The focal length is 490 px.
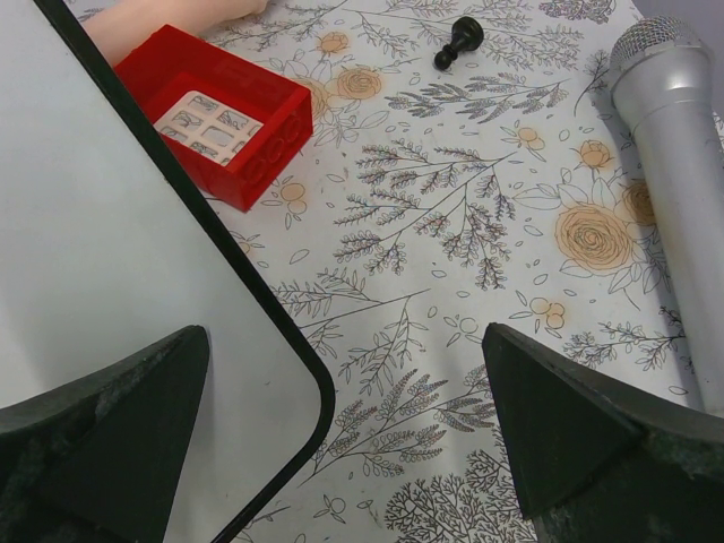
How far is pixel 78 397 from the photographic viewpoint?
8.6cm

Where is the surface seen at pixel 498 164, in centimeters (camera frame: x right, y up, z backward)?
(7.5, 5.9, -27.1)

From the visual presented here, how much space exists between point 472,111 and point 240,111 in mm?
134

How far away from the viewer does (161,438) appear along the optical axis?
11.2cm

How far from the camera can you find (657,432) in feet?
0.231

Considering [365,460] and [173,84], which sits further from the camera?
[173,84]

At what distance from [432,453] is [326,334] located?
0.068 m

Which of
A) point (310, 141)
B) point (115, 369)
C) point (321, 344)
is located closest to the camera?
point (115, 369)

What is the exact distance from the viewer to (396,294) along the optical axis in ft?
0.764

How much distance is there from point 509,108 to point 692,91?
0.090 meters

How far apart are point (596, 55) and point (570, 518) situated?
305 millimetres

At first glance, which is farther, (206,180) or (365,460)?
(206,180)

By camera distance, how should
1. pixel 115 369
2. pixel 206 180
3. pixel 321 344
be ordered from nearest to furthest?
pixel 115 369, pixel 321 344, pixel 206 180

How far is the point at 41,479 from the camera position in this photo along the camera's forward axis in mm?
69

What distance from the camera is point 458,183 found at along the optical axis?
26.4 centimetres

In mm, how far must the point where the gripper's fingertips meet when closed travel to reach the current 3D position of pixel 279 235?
110

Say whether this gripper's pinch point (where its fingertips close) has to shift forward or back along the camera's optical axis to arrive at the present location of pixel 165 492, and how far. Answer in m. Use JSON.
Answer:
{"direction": "back", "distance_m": 0.034}

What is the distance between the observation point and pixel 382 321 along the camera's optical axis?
0.226m

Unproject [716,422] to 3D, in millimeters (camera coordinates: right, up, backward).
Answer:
(57, -24, -80)

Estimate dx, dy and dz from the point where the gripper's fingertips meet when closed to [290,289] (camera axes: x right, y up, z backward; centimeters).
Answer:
(-2.9, 1.2, -8.3)

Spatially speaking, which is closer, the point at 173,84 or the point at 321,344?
the point at 321,344

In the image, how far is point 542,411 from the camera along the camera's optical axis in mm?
107

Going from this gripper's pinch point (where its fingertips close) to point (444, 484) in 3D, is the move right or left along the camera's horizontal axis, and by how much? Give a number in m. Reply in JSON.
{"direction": "right", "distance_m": 0.038}

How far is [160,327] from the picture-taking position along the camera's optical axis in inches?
5.32

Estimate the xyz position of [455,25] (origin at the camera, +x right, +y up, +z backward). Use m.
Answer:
(0.057, 0.150, -0.300)

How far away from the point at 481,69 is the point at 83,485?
0.987 feet

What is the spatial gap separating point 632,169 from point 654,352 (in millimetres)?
106
